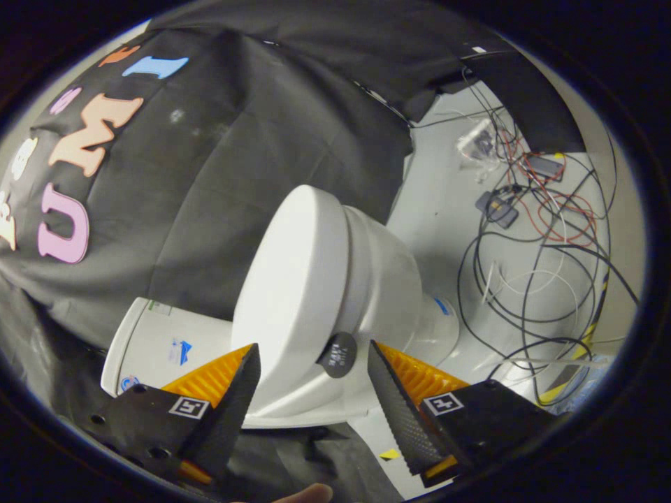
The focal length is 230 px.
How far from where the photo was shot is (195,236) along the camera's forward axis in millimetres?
596

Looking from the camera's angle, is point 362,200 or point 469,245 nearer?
point 469,245

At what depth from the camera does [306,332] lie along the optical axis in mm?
164

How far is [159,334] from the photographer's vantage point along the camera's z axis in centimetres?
35.4

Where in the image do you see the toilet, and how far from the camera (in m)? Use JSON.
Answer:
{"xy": [340, 293], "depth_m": 0.178}

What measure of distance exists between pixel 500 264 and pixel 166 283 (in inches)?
36.04

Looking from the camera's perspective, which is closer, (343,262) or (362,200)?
(343,262)

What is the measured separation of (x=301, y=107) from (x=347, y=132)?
0.606 ft

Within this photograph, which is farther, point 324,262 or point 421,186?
point 421,186

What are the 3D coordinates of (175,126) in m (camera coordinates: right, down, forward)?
(-0.477, -0.455, 0.471)

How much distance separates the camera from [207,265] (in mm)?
629

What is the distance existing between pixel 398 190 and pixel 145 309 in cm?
88.1

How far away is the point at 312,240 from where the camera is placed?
187 millimetres

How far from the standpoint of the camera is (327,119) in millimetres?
643

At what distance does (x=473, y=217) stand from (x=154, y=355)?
2.640 feet

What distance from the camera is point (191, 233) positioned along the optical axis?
0.588 meters

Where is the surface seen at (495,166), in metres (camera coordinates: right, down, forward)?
(0.426, -0.260, 0.454)

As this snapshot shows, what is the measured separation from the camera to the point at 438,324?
35.9 cm
